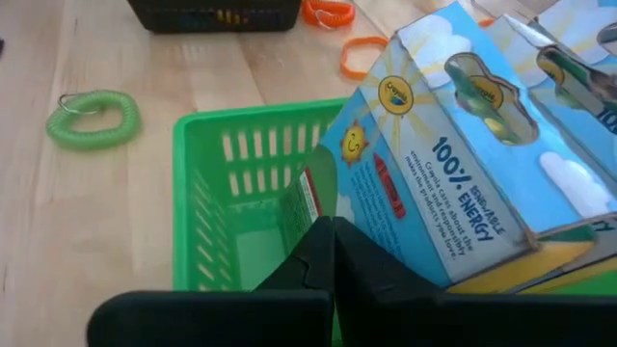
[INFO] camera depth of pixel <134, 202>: 0.17 m
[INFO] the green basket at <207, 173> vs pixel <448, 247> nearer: pixel <448, 247>
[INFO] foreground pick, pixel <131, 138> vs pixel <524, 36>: pixel <524, 36>
